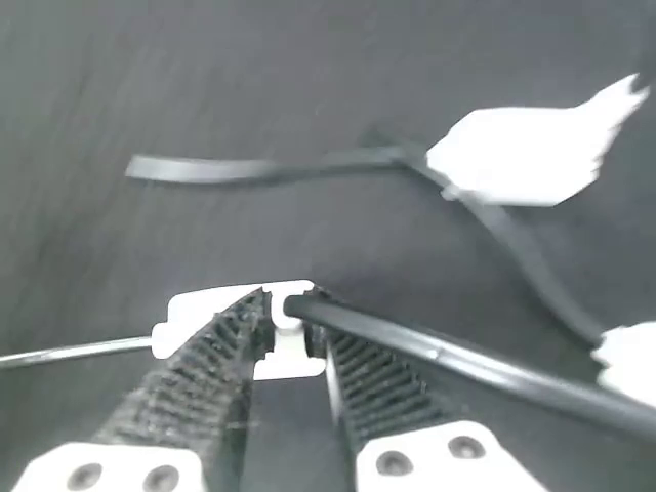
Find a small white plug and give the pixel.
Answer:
[205, 313]

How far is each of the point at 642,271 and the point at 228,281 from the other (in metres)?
0.16

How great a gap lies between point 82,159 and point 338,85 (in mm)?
115

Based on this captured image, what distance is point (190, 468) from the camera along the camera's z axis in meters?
0.07

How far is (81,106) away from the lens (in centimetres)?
20.6

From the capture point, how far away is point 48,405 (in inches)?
7.14

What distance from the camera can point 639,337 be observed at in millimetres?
174

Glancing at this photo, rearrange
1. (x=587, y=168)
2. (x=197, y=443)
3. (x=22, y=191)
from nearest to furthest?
1. (x=197, y=443)
2. (x=587, y=168)
3. (x=22, y=191)

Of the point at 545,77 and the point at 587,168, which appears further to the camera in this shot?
the point at 545,77

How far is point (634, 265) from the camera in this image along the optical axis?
184mm

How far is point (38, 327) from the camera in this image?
0.614 feet

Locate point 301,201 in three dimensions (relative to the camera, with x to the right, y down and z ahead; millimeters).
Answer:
(-8, -16, 194)

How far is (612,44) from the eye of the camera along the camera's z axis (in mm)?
202

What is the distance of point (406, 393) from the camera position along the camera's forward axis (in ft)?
0.30

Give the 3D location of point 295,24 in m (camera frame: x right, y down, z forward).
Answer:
(-0.012, -0.097, 0.210)

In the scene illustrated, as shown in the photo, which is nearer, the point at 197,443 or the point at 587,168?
the point at 197,443

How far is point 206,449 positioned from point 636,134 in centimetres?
20.5

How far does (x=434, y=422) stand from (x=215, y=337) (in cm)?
5.1
